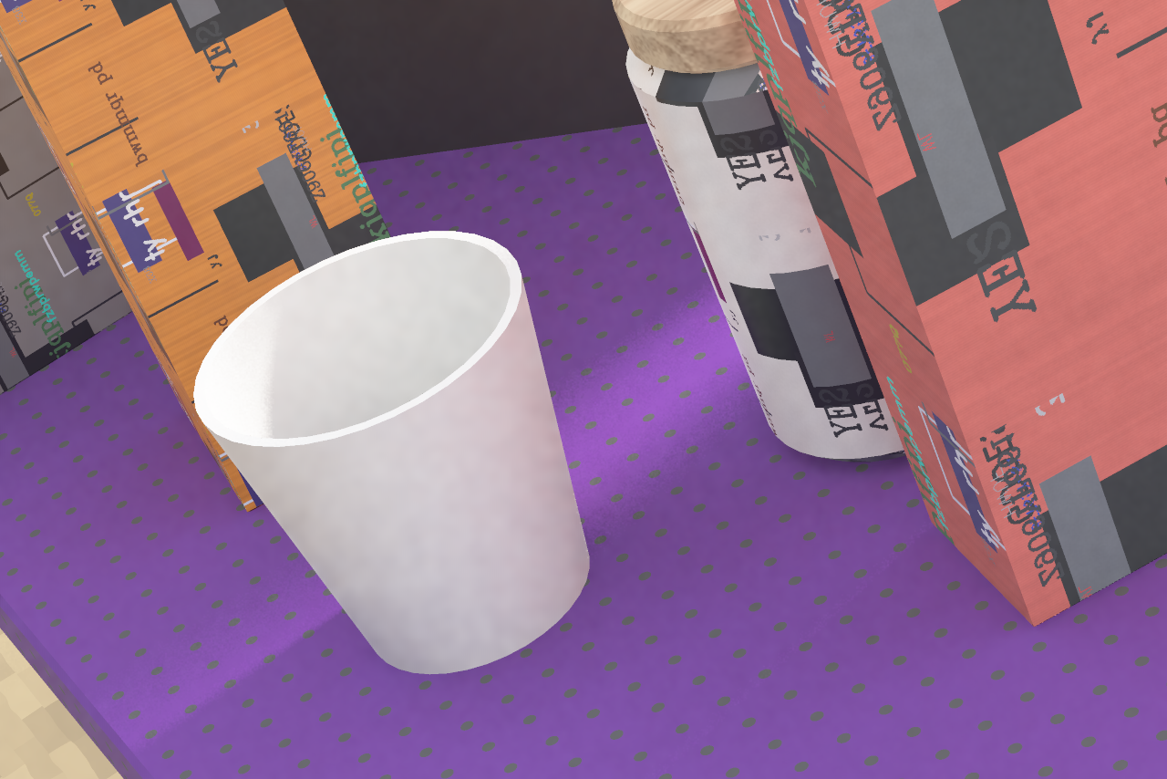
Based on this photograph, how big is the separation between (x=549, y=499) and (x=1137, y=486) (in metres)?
0.149

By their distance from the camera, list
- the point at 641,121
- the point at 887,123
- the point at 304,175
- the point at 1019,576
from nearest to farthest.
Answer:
1. the point at 887,123
2. the point at 1019,576
3. the point at 304,175
4. the point at 641,121

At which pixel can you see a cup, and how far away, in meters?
(424,479), 0.855 meters

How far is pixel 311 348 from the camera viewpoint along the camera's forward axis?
917mm

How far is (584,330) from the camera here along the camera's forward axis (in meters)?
1.009

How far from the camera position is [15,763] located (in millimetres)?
2074

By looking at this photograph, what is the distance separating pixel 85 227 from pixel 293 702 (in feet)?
0.778

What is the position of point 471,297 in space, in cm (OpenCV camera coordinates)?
(-2.8, -2.3, 90.7)

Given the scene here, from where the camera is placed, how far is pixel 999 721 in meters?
0.809

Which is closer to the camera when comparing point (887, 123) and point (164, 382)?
point (887, 123)

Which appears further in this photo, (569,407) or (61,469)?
(61,469)

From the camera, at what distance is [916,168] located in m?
0.768

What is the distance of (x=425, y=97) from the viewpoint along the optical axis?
1.115 m

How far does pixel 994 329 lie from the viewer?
792mm

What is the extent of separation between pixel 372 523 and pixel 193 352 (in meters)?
0.125

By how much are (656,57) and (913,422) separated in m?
0.106

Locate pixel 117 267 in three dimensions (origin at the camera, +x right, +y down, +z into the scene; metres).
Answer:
(-0.128, -0.034, 0.984)

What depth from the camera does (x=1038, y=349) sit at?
79.9 cm
